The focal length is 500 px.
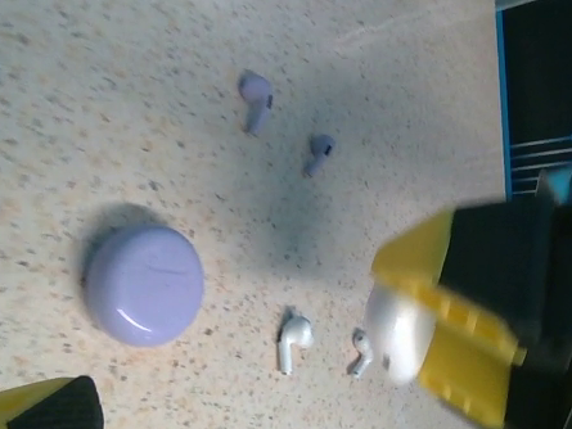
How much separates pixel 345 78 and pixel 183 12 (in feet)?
0.485

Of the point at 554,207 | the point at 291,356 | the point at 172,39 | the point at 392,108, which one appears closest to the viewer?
the point at 554,207

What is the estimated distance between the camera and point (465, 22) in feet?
1.988

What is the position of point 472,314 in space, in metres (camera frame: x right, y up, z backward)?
(0.063, -0.034, -0.163)

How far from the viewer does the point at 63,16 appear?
203 mm

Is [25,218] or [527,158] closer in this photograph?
[25,218]

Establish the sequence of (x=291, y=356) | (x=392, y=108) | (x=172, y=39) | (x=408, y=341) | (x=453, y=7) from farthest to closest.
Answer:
(x=453, y=7) > (x=392, y=108) > (x=291, y=356) > (x=172, y=39) > (x=408, y=341)

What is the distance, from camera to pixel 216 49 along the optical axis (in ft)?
0.873

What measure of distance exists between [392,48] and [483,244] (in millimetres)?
308

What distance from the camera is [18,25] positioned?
19.0 centimetres

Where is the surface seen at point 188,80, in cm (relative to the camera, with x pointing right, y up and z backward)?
(-4.7, 6.5, -24.9)

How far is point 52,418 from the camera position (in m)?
0.086

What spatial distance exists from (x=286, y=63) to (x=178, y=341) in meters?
0.178

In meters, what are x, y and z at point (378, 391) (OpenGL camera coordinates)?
(0.068, -0.130, -0.362)

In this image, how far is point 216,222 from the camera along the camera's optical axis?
0.836 ft

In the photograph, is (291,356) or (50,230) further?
(291,356)

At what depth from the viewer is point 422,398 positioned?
41.7 centimetres

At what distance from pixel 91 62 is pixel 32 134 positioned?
41mm

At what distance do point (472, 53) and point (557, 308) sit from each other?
1.772 feet

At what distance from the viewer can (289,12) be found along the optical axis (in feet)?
1.046

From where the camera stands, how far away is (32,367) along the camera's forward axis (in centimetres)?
18.2

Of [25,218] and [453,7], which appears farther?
[453,7]

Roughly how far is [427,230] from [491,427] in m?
0.097
